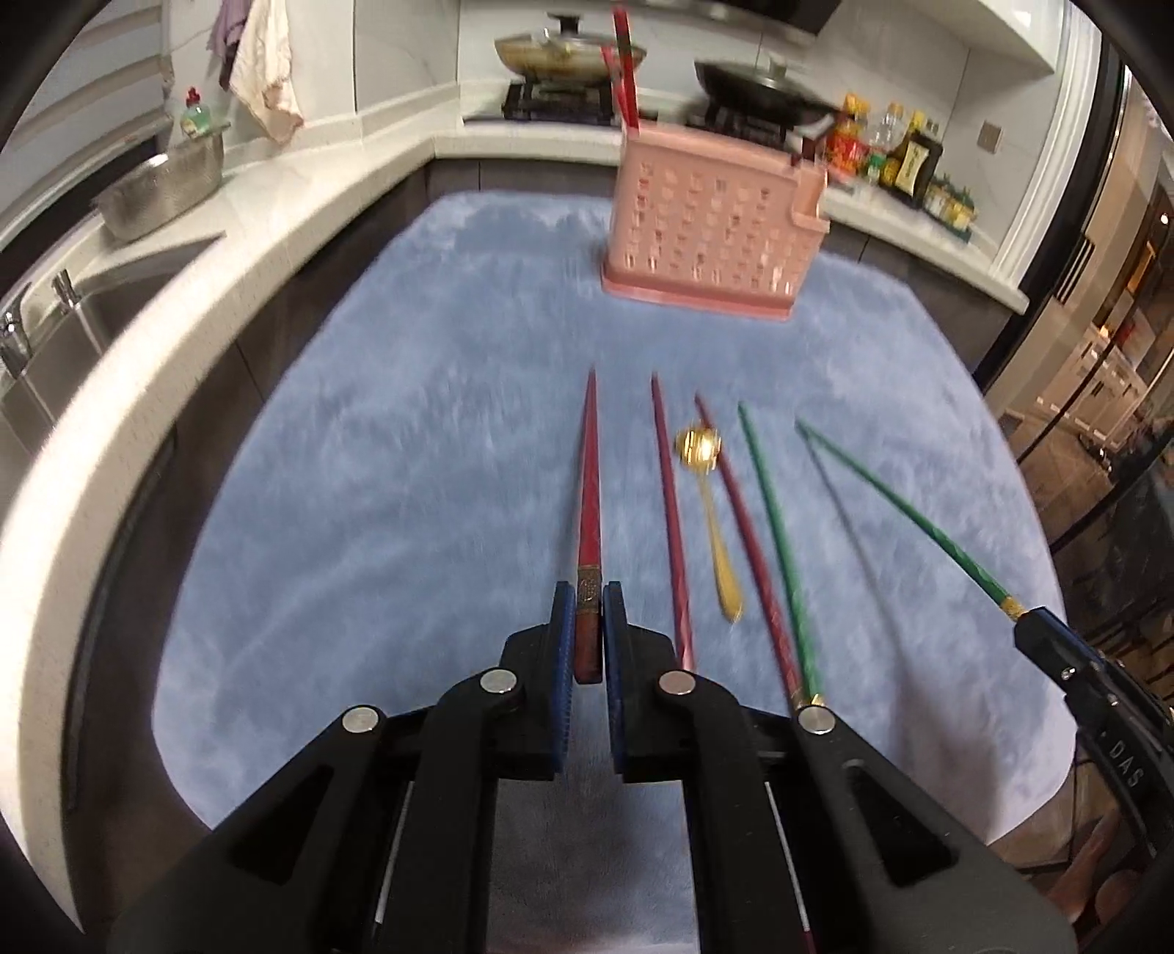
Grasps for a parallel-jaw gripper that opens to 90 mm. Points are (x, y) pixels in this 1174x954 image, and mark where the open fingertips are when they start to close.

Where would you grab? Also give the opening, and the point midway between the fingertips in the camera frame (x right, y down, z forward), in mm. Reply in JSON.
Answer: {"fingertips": [[695, 425], [706, 482]], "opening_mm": 44, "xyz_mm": [68, -14, 270]}

